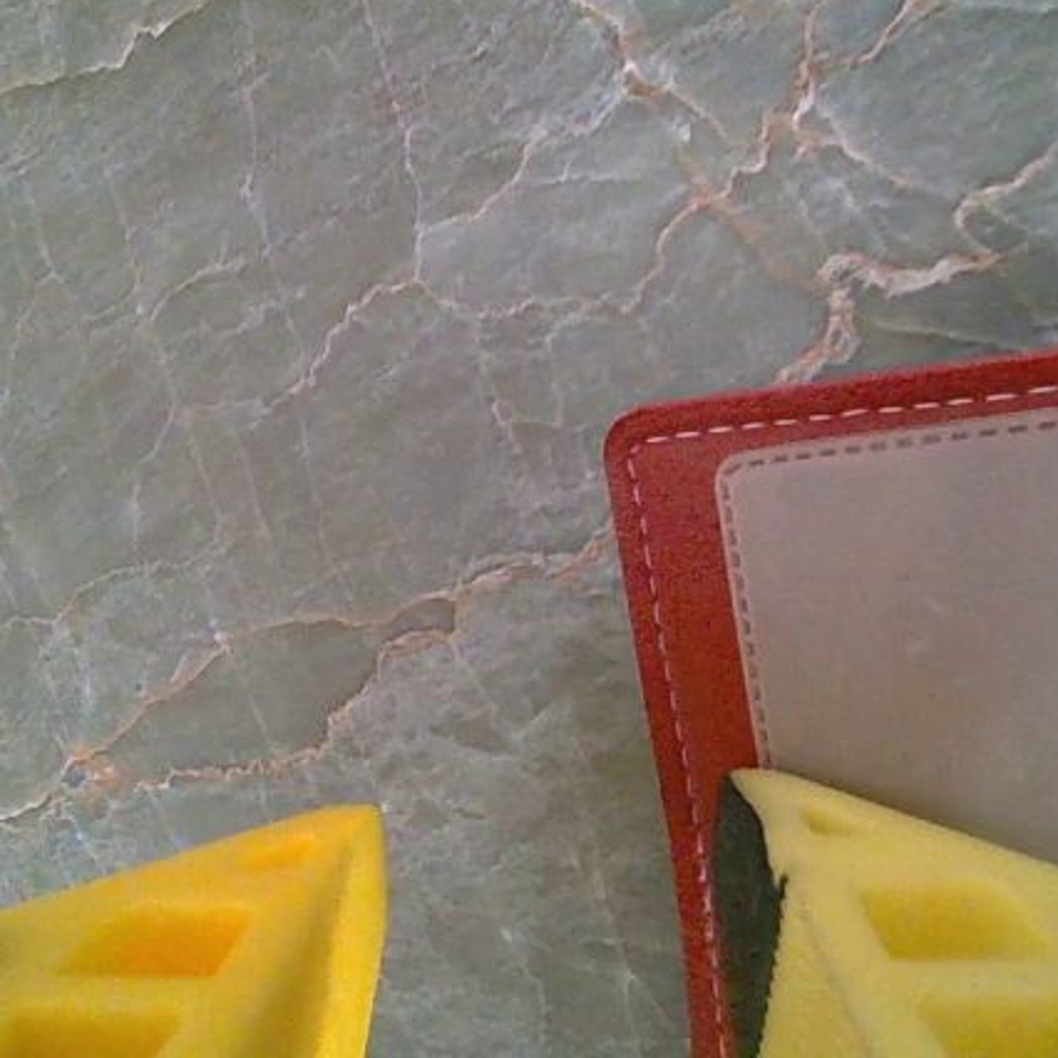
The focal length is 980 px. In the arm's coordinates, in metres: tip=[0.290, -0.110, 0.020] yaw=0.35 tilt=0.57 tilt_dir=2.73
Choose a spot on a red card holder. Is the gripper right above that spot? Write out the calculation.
Red card holder: at (674, 609)
Spot straight below the gripper: (599, 781)
Gap right in the picture ≈ 0.009 m
Gap up in the picture ≈ 0.020 m
Picture right, in the arm's axes = (cos(yaw), sin(yaw)) = (cos(0.35), sin(0.35)) = (0.939, 0.343)
Picture up, in the arm's axes = (-sin(yaw), cos(yaw)) = (-0.343, 0.939)
Move = gap right × picture right + gap up × picture up = 0.009 × (0.939, 0.343) + 0.020 × (-0.343, 0.939) = (0.002, 0.022) m
New position = tip + move = (0.290, -0.110) + (0.002, 0.022) = (0.292, -0.088) m
Distance to move = √(0.002² + 0.022²) = 0.022 m
Lined up (within 0.02 m)? 0.022 ≥ 0.02, so no
